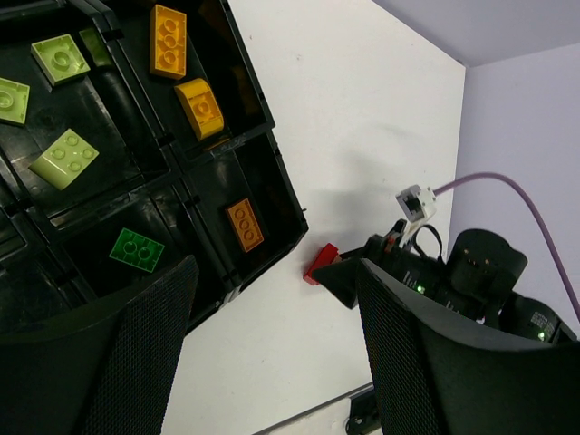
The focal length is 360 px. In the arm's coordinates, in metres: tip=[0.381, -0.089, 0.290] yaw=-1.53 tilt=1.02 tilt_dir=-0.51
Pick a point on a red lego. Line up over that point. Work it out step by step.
Red lego: at (327, 254)
Spot straight below the gripper: (110, 222)
Offset right in the image ≈ 0.300 m
Offset up in the image ≈ -0.060 m
Image right, in the arm's axes = (cos(yaw), sin(yaw)) = (cos(-1.53), sin(-1.53)) = (0.041, -0.999)
Image up, in the arm's axes = (-sin(yaw), cos(yaw)) = (0.999, 0.041)
Move = offset right × image right + offset up × image up = 0.300 × (0.041, -0.999) + (-0.060) × (0.999, 0.041) = (-0.048, -0.302) m
Target = tip + move = (0.381, -0.089) + (-0.048, -0.302) = (0.333, -0.391) m
Distance to move = √((-0.048)² + (-0.302)²) = 0.306 m
Lined up before the move (within 0.02 m)? 0.306 ≥ 0.02, so no
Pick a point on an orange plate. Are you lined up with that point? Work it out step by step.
Orange plate: at (240, 213)
Spot straight below the gripper: (110, 222)
Offset right in the image ≈ 0.155 m
Offset up in the image ≈ 0.005 m
Image right, in the arm's axes = (cos(yaw), sin(yaw)) = (cos(-1.53), sin(-1.53)) = (0.041, -0.999)
Image up, in the arm's axes = (-sin(yaw), cos(yaw)) = (0.999, 0.041)
Move = offset right × image right + offset up × image up = 0.155 × (0.041, -0.999) + 0.005 × (0.999, 0.041) = (0.011, -0.155) m
Target = tip + move = (0.381, -0.089) + (0.011, -0.155) = (0.392, -0.244) m
Distance to move = √(0.011² + (-0.155)²) = 0.155 m
Lined up (within 0.02 m)? 0.155 ≥ 0.02, so no
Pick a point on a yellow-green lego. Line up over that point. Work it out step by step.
Yellow-green lego: at (67, 158)
Spot straight below the gripper: (110, 222)
Offset right in the image ≈ -0.038 m
Offset up in the image ≈ 0.060 m
Image right, in the arm's axes = (cos(yaw), sin(yaw)) = (cos(-1.53), sin(-1.53)) = (0.041, -0.999)
Image up, in the arm's axes = (-sin(yaw), cos(yaw)) = (0.999, 0.041)
Move = offset right × image right + offset up × image up = -0.038 × (0.041, -0.999) + 0.060 × (0.999, 0.041) = (0.058, 0.040) m
Target = tip + move = (0.381, -0.089) + (0.058, 0.040) = (0.439, -0.049) m
Distance to move = √(0.058² + 0.040²) = 0.070 m
Lined up before the move (within 0.02 m)? 0.070 ≥ 0.02, so no
